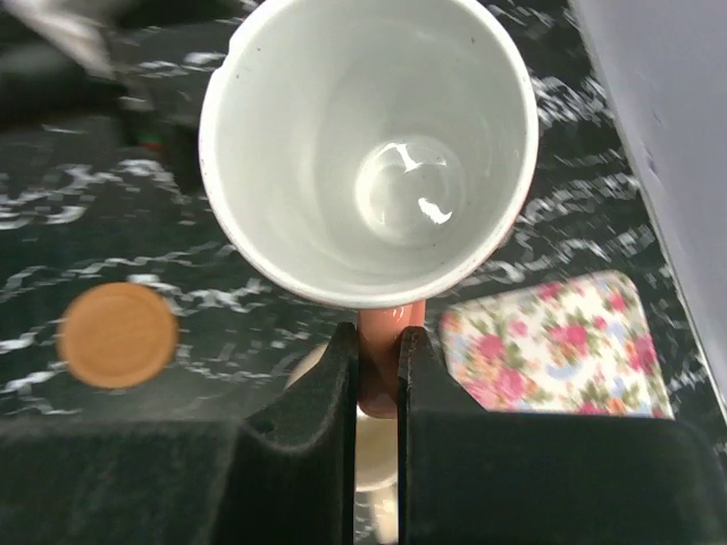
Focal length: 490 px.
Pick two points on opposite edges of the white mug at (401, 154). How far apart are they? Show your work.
Real size ~ 8.1 cm
Opposite edges: (200, 154), (535, 154)
Size in pixels = 535 - 200 = 335 px
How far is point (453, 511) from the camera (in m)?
0.030
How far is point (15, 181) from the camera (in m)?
0.429
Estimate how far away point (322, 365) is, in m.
0.102
